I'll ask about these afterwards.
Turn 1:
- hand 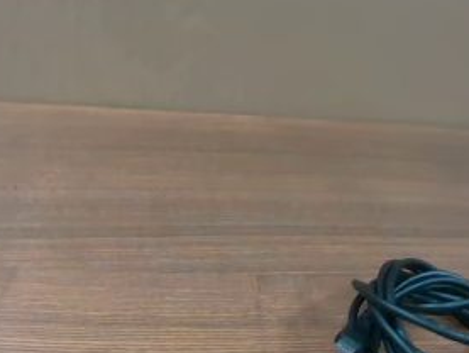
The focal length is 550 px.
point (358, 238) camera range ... 44.0 cm
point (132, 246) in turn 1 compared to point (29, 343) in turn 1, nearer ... point (29, 343) in turn 1
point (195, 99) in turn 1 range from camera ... 62.0 cm
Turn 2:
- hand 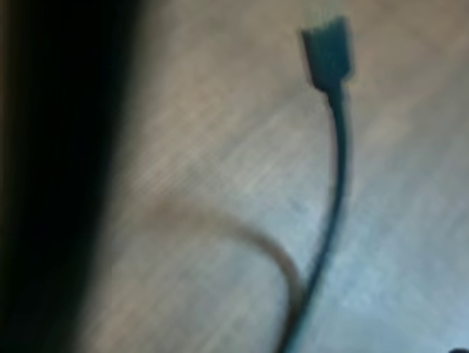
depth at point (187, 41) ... 25.2 cm
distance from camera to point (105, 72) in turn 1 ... 59.4 cm
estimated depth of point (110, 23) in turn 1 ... 56.7 cm
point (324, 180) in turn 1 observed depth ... 51.5 cm
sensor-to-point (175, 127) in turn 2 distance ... 22.4 cm
